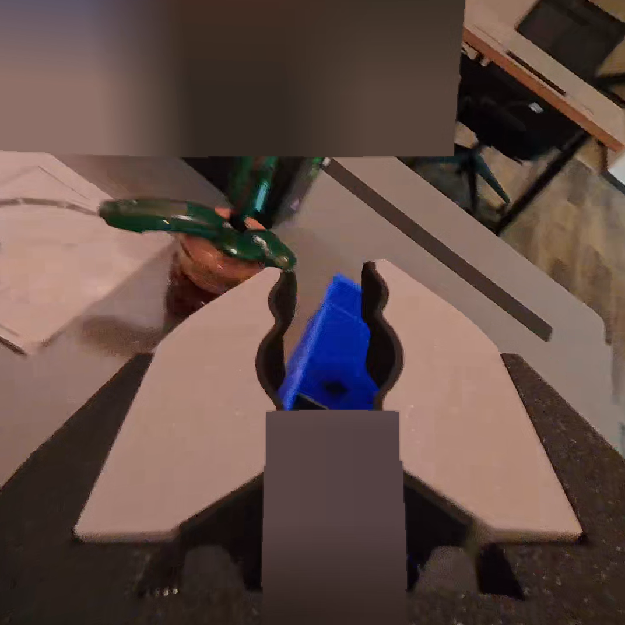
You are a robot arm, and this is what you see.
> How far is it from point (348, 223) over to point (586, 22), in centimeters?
About 237.2 cm.
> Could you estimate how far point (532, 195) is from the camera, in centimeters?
About 203.3 cm.
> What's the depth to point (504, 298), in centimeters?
About 66.8 cm.
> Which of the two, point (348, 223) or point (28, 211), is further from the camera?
Point (348, 223).
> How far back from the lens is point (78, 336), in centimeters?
About 35.9 cm.
